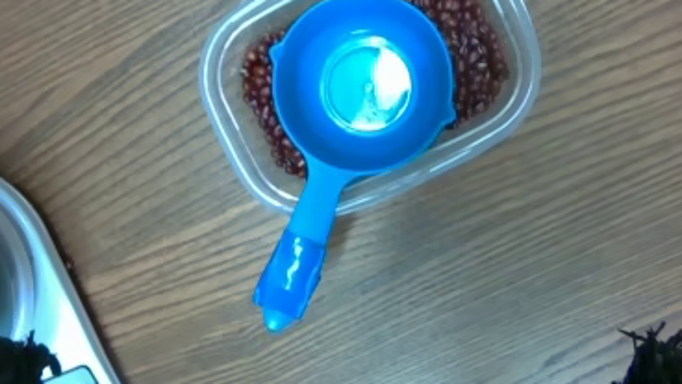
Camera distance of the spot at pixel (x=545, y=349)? 37.7 centimeters
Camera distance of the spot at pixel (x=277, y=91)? 28.9 centimeters
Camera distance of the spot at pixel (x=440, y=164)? 29.7 centimeters
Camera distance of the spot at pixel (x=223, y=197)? 38.0 centimeters
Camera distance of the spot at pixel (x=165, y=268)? 39.2 centimeters
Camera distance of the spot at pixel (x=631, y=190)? 35.5 centimeters
